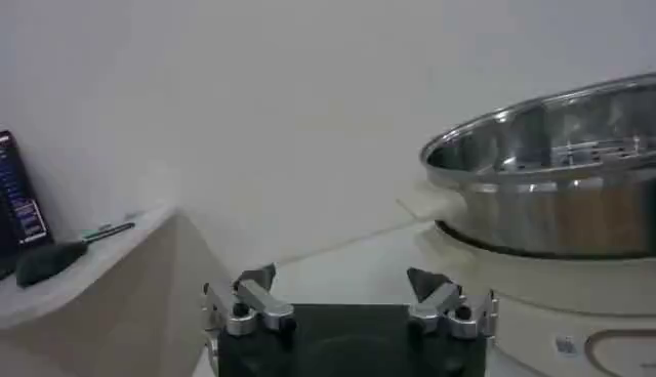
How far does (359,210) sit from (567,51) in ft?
1.69

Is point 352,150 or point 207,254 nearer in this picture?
point 352,150

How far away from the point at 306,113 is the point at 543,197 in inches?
20.51

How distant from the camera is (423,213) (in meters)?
0.31

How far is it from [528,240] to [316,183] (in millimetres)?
511

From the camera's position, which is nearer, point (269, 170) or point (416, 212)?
point (416, 212)

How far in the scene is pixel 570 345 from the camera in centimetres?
28.4

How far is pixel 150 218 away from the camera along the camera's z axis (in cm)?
68.2

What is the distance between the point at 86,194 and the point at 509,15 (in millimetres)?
954

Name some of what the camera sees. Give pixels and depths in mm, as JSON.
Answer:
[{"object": "steamer", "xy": [554, 174], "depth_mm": 226}]

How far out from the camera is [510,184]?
249mm

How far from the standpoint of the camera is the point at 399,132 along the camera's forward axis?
700mm

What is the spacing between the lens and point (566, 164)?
1.344ft

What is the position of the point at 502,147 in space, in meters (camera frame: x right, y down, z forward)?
(0.242, -0.057, 0.461)

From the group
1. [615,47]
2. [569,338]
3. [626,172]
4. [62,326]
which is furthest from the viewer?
[62,326]

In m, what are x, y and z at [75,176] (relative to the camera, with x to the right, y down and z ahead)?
(-0.553, -0.027, 0.741)

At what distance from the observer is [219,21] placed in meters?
0.65

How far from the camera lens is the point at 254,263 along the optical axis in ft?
2.61
